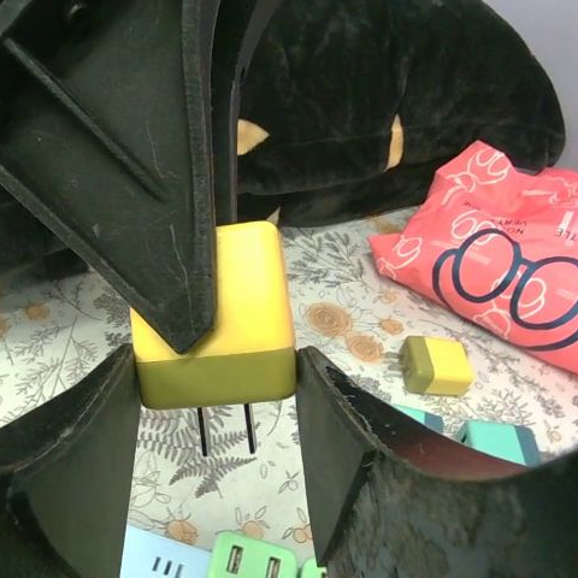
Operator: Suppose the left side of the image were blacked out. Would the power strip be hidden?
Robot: Yes.
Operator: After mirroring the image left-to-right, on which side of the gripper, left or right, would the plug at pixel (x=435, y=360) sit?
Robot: Left.
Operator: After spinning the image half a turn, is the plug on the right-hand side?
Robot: No.
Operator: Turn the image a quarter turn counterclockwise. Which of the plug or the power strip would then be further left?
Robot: The plug.
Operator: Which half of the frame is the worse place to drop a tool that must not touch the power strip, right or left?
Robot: Left.
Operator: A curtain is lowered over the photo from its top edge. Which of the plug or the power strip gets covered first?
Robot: The plug.
